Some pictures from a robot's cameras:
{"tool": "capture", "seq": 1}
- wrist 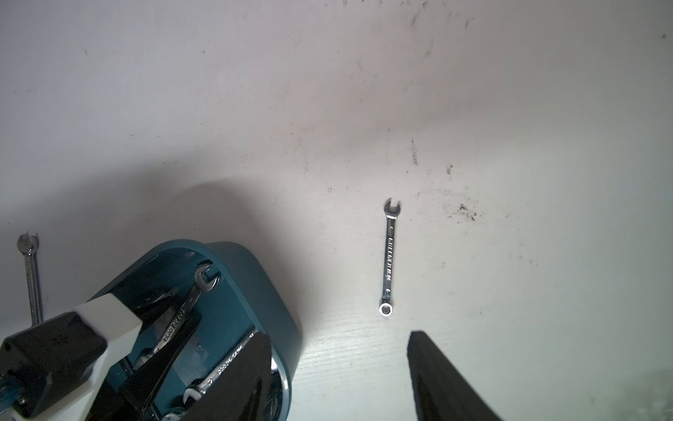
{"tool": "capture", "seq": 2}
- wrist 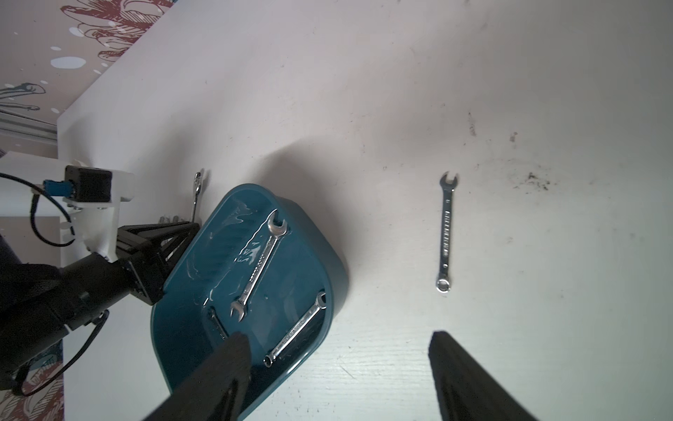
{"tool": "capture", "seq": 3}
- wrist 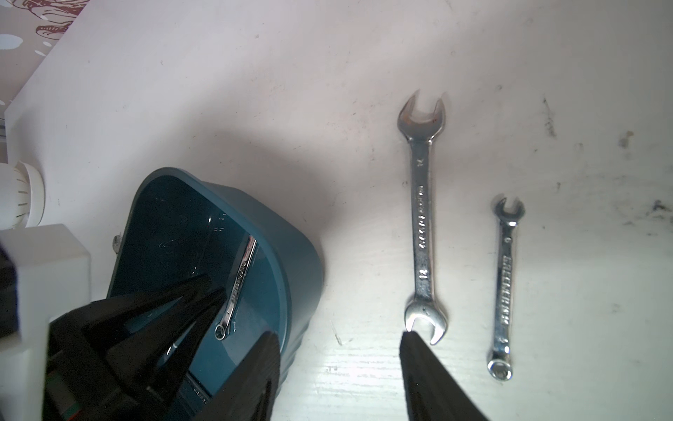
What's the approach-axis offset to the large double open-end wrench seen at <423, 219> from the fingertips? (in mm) 74 millimeters.
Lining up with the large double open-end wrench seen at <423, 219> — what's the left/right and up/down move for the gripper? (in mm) 55 millimeters right; 12 millimeters up.
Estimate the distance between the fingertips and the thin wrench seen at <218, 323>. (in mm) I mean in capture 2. 298 millimeters.
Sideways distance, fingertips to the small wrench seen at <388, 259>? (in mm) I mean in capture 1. 46 millimeters right.
